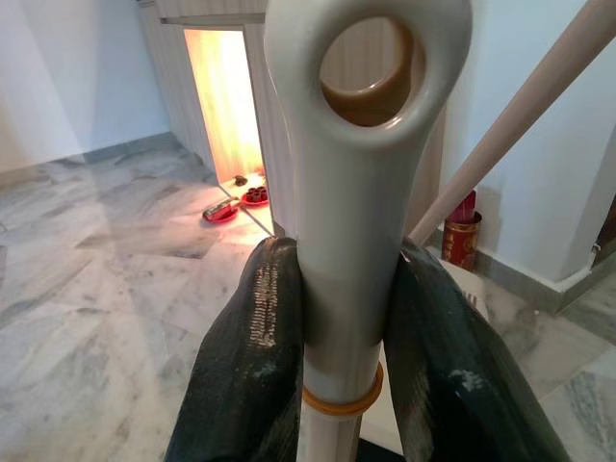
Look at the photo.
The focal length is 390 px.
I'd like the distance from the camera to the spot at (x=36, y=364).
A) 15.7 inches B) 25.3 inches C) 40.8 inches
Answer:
C)
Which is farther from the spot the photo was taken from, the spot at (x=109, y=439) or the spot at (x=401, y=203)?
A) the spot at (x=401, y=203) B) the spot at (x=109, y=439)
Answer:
B)
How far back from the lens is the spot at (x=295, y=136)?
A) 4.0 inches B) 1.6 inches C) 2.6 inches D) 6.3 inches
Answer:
C)
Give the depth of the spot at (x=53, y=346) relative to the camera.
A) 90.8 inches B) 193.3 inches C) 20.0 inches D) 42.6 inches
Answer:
D)
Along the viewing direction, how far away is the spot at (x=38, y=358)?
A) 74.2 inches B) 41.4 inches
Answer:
B)
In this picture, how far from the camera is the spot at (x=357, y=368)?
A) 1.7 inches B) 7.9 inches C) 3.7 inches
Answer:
C)
